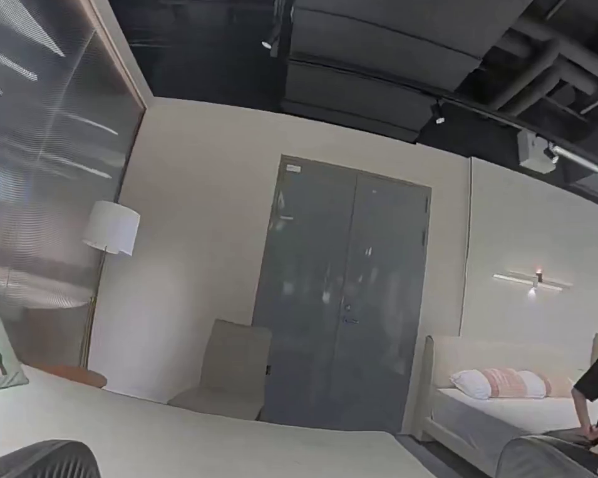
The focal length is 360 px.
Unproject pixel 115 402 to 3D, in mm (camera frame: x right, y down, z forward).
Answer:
(-678, 586, 1099)

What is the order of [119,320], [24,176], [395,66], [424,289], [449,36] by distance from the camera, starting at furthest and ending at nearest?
[424,289] > [119,320] > [395,66] > [449,36] > [24,176]

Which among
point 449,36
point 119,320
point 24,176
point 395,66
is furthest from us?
point 119,320

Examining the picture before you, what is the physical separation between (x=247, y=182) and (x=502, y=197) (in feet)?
8.489

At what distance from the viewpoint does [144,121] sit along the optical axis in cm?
310.5

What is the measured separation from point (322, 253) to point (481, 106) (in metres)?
1.831

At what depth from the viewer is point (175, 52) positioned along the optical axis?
3.321 meters

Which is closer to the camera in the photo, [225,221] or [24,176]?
[24,176]

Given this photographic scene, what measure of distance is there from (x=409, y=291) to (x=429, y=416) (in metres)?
1.107

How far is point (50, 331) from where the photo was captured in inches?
77.57

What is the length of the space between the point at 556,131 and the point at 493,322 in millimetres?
2530

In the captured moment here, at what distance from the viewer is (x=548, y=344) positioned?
10.035 feet

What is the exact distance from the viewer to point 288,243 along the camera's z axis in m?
3.006

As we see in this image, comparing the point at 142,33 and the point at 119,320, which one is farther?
the point at 142,33

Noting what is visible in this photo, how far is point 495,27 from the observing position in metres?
1.736

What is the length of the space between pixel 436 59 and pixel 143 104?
2.566 meters

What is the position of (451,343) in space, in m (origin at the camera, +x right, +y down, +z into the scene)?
(1.319, 0.883, 2.802)

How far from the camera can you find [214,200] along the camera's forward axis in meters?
3.006

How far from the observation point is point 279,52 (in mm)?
2509

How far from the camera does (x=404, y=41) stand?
82.79 inches

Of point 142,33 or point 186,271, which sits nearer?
point 186,271

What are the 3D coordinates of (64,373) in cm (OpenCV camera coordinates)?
(-131.6, 72.2, 161.3)

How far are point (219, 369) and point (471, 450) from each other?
67.34 inches
